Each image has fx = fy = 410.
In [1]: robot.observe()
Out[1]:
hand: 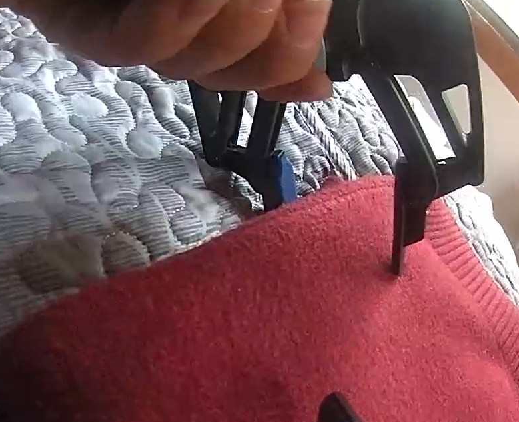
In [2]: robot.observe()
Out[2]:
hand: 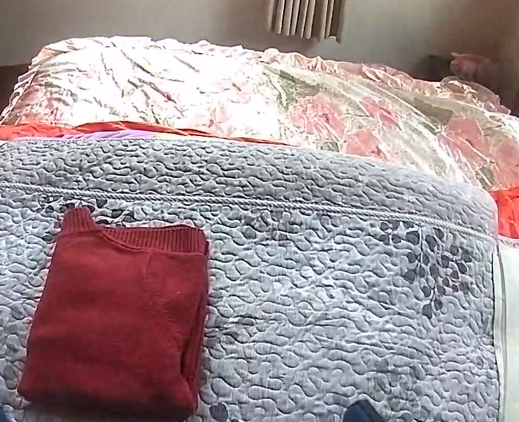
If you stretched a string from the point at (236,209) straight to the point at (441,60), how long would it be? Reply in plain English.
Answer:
A straight line from the point at (236,209) to the point at (441,60) would be 1.76 meters long.
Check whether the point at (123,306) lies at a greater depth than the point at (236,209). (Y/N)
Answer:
N
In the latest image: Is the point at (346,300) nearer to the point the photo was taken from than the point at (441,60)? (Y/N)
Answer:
Y
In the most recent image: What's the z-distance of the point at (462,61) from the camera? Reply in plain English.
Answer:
Judging by eye, the point at (462,61) is 1.74 meters from the camera.
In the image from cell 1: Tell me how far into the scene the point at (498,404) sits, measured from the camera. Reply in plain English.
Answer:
Judging by eye, the point at (498,404) is 0.19 meters from the camera.
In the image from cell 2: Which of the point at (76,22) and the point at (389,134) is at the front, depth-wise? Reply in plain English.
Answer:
In the comparison between the point at (76,22) and the point at (389,134), the closer to the camera is the point at (389,134).
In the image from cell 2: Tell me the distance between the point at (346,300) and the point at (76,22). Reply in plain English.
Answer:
The straight-line distance between the point at (346,300) and the point at (76,22) is 2.00 meters.
